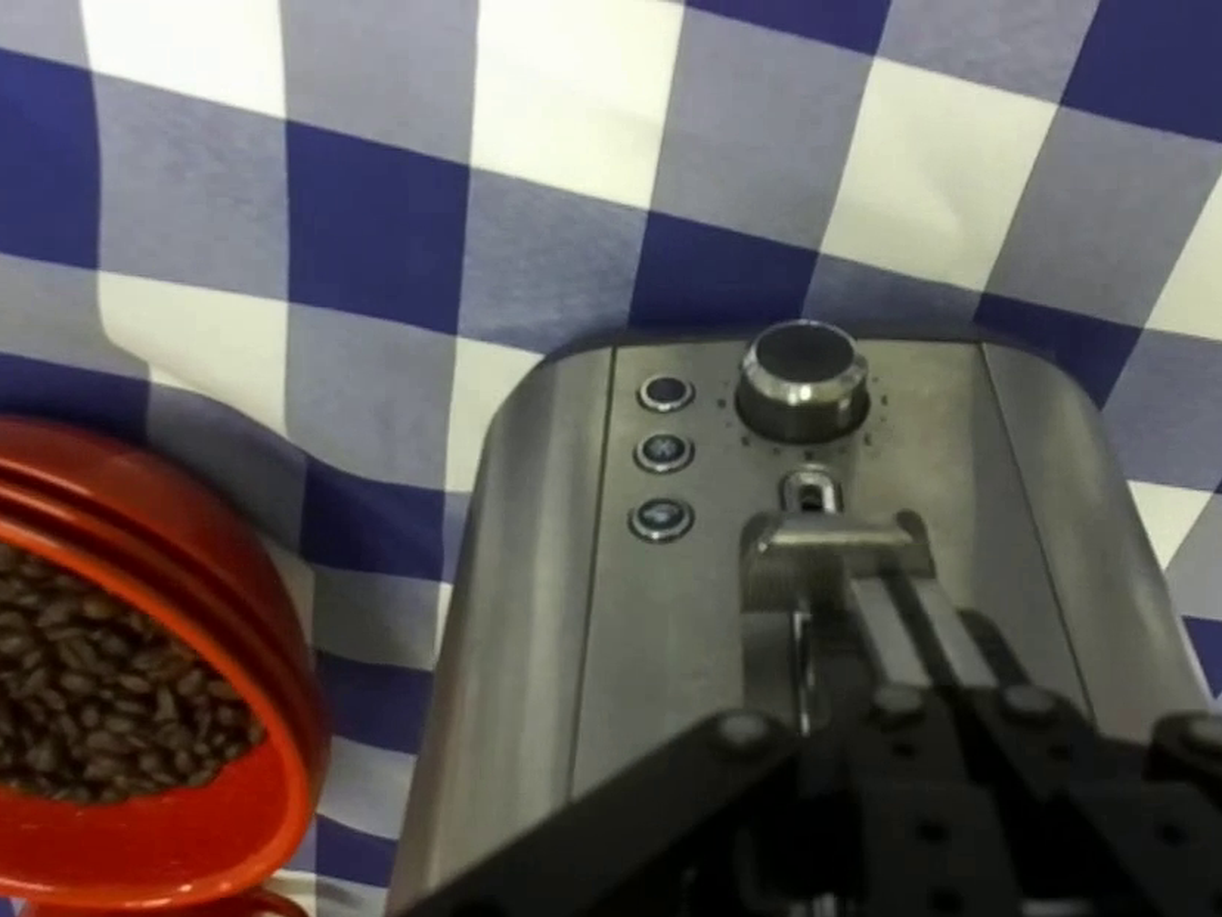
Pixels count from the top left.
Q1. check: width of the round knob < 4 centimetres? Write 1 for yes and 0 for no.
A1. 1

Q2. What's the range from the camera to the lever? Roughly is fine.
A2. approx. 17 centimetres

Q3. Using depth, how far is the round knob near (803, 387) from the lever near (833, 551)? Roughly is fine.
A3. approx. 4 centimetres

